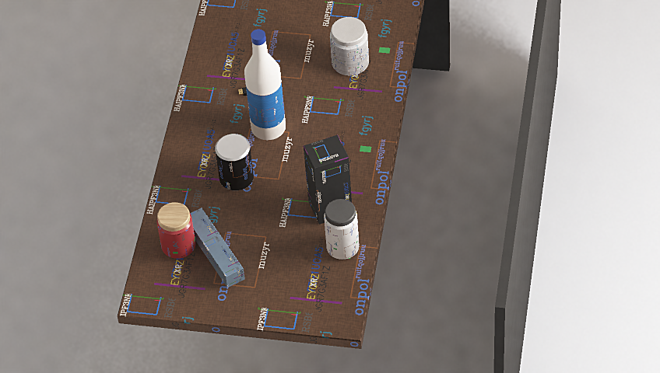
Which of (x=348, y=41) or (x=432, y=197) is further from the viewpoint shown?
(x=432, y=197)

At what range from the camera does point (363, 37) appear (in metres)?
4.832

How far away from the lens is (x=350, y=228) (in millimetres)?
4515

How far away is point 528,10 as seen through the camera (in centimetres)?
589.0

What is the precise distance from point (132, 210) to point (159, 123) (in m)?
0.284

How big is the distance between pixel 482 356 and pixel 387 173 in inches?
27.34

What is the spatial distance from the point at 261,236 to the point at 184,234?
17.9cm

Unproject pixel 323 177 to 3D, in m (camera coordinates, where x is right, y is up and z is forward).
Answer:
(-0.014, 0.018, 4.537)

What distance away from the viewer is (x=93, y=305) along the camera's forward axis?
17.607ft

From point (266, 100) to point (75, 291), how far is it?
37.66 inches

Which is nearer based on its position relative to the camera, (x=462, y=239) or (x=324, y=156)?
(x=324, y=156)

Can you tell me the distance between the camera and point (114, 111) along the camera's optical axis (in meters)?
5.744

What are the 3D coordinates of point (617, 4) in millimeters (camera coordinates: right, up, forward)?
(766, 486, 5888)

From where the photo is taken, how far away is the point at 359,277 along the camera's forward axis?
4564 mm

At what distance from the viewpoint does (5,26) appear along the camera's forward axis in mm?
5948

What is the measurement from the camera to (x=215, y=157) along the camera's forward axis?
15.681 feet

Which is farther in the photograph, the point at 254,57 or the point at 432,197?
the point at 432,197

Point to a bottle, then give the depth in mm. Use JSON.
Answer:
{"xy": [264, 91], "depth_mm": 4673}

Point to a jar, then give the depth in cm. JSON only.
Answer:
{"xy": [341, 229], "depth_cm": 450.7}
